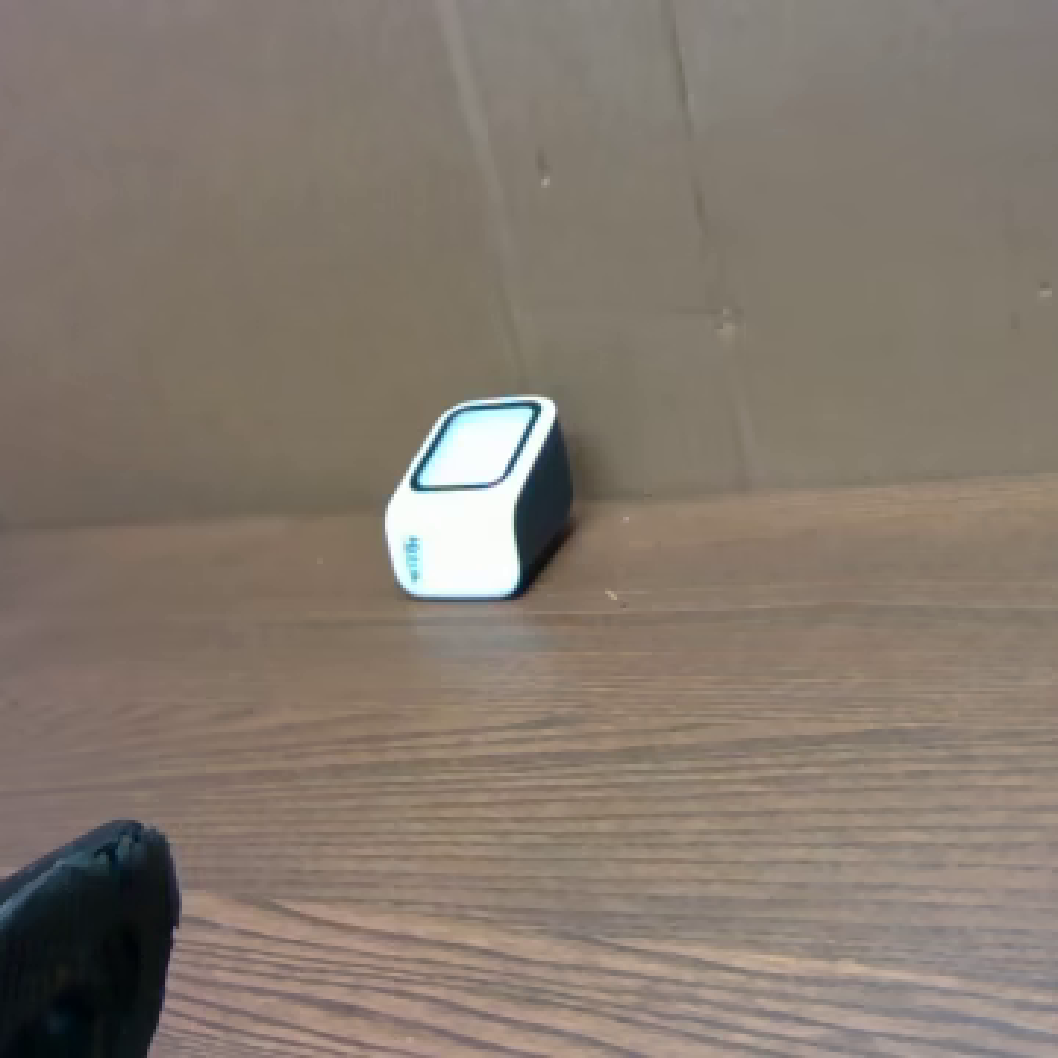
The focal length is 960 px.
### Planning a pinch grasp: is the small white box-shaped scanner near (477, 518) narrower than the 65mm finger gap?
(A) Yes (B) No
(B)

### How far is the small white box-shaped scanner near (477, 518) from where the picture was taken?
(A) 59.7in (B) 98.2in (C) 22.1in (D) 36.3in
(C)

